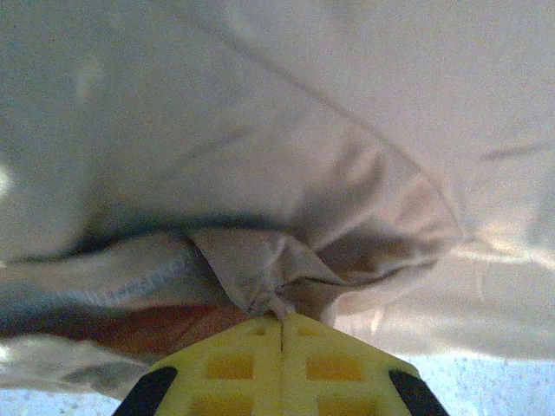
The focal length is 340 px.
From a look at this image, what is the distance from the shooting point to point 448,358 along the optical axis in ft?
0.67

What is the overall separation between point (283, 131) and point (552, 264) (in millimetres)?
152

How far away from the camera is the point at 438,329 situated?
17.2 centimetres

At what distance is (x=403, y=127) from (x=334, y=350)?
0.223 feet

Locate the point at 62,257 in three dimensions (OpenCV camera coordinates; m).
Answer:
(-0.069, 0.016, 0.107)

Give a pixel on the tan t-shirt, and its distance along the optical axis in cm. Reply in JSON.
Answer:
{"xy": [303, 130], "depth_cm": 9.7}

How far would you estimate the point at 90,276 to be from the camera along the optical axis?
10.4 cm

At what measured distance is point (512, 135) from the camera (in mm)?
111

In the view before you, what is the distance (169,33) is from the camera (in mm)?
82

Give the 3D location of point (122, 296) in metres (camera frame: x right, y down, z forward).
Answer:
(-0.048, 0.028, 0.105)

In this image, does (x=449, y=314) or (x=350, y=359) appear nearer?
(x=350, y=359)

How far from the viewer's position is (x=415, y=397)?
2.19 inches

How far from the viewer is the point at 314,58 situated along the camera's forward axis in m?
0.09

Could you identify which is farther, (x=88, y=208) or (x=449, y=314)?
(x=449, y=314)

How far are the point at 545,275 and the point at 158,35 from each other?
0.647 feet

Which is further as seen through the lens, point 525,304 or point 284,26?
point 525,304

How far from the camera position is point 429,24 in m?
0.09

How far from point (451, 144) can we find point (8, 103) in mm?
125
